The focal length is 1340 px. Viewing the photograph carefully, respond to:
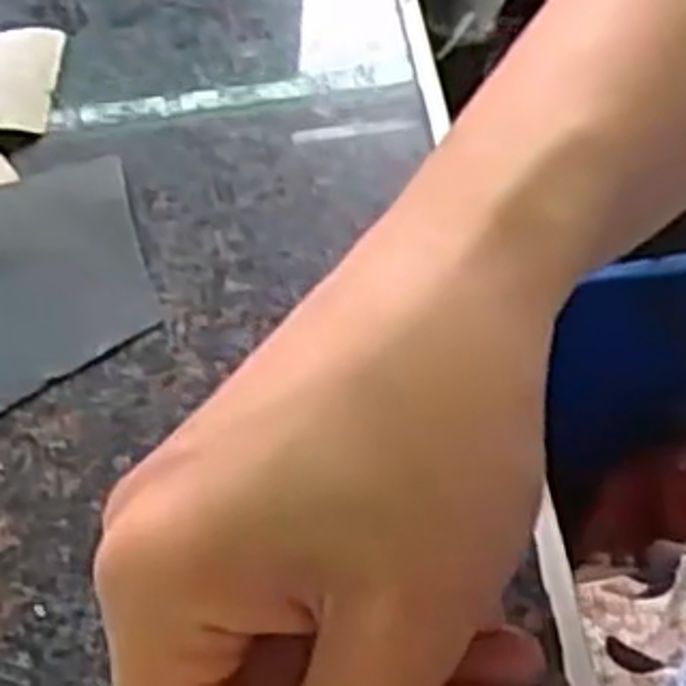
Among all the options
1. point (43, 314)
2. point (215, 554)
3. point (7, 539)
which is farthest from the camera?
point (43, 314)

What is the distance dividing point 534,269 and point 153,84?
200mm

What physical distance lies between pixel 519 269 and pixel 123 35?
0.220m

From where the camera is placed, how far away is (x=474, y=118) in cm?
27.5

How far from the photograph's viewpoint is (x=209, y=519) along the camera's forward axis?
0.763ft

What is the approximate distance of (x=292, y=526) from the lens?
23.3cm

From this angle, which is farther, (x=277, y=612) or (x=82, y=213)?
(x=82, y=213)

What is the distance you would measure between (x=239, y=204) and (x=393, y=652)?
7.13 inches

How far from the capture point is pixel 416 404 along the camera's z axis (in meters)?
0.239

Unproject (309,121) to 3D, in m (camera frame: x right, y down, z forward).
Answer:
(-0.010, -0.066, 0.402)

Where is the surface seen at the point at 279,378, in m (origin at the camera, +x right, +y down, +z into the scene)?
(-0.012, 0.007, 0.247)

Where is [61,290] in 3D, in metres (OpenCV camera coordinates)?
(-0.075, -0.014, 0.352)

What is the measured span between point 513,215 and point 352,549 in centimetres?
6.7

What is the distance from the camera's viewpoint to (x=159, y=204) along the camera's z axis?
381 millimetres

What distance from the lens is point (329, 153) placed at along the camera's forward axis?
0.396 meters

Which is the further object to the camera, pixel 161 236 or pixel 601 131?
pixel 161 236

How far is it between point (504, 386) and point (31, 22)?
0.815 ft

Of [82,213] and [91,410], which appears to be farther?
[82,213]

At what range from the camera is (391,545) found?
23.5 cm

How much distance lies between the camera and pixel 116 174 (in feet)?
1.261

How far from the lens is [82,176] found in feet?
1.253

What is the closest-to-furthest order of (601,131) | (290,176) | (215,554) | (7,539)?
(215,554) → (601,131) → (7,539) → (290,176)

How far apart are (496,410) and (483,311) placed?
18 millimetres
